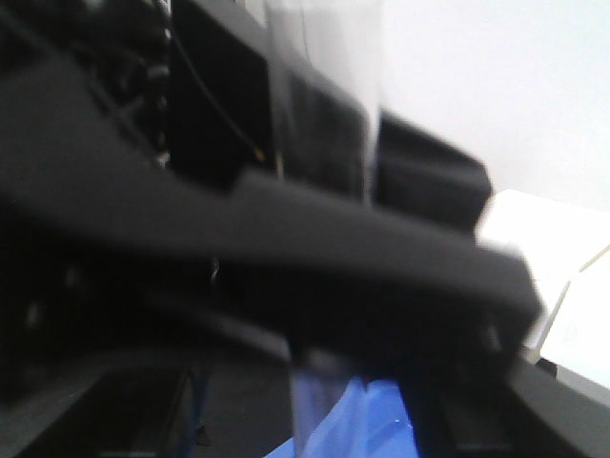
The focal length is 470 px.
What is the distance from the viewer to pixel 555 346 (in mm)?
426

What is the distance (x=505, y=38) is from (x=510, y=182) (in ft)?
0.677

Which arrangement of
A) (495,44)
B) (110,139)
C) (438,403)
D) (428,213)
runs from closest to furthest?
(110,139)
(438,403)
(428,213)
(495,44)

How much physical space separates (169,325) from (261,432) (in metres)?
0.428

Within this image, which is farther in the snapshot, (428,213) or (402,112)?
(402,112)

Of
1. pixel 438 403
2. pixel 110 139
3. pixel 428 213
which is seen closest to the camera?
pixel 110 139

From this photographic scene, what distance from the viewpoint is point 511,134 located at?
695 millimetres

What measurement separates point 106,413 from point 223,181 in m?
0.071

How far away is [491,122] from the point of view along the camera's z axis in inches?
28.12

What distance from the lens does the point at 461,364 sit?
2.68 inches

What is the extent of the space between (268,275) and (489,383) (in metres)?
0.042

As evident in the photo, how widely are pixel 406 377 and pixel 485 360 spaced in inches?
0.45

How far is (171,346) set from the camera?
6.0 cm

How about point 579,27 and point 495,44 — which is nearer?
point 579,27

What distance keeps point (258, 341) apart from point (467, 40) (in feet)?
2.463

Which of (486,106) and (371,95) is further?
(486,106)

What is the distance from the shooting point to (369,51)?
10.9 centimetres

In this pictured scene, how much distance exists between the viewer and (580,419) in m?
0.067

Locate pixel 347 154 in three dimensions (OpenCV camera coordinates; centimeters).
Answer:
(0.7, -1.1, 8.3)

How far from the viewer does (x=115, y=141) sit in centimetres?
5.6

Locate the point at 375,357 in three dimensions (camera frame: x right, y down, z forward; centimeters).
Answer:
(0.9, 1.9, 6.4)

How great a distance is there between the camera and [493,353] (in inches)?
2.56

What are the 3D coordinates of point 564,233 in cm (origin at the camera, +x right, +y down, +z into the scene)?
(33.1, 2.4, 60.9)
